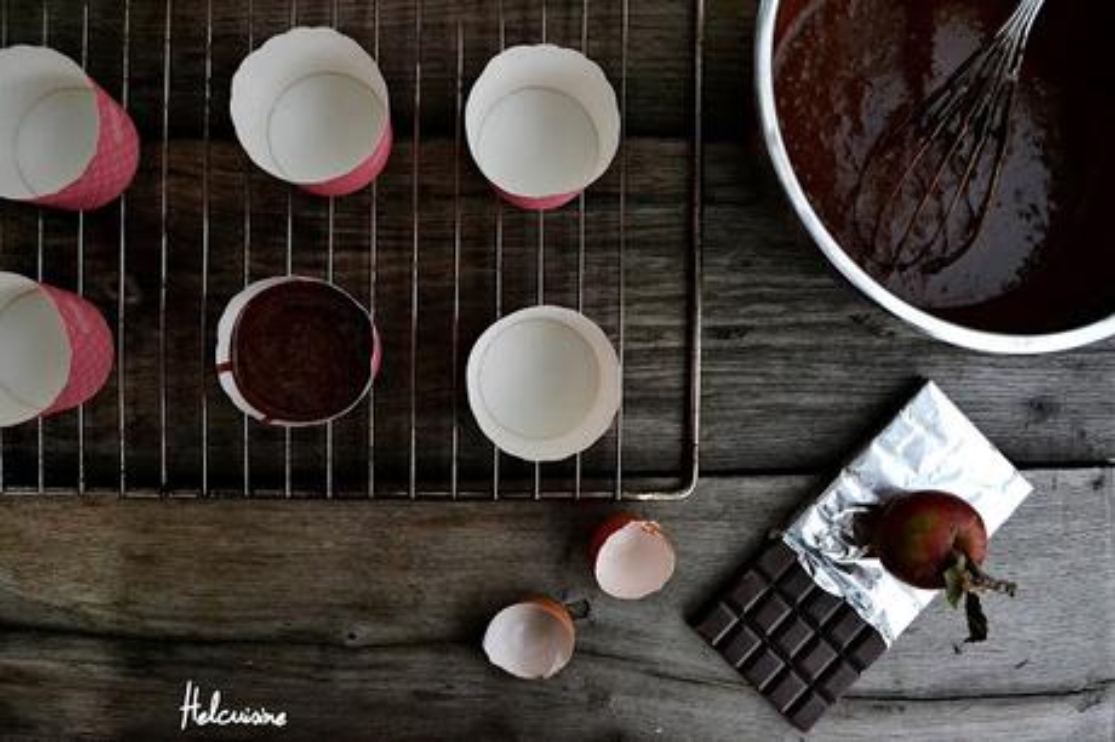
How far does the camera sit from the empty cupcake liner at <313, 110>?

About 80.8cm

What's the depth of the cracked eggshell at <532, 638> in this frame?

About 82.3cm

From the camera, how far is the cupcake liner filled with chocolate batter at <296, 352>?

About 79.4cm

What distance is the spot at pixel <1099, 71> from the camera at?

About 78.3cm

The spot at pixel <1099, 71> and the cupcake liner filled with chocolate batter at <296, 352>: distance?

About 36.9cm

